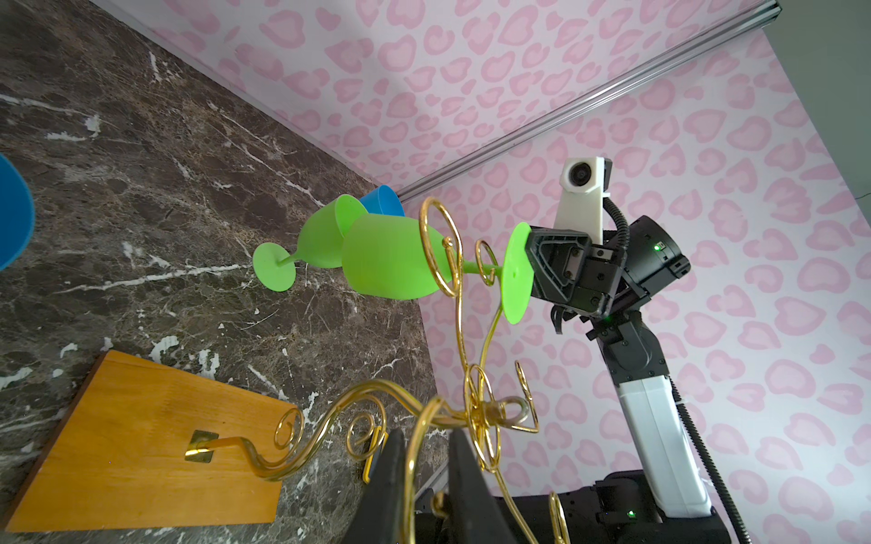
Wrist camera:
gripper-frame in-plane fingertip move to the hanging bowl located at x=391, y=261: Left by 3.0 cm, down by 2.6 cm
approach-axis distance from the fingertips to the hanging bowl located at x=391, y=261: 18.1 cm
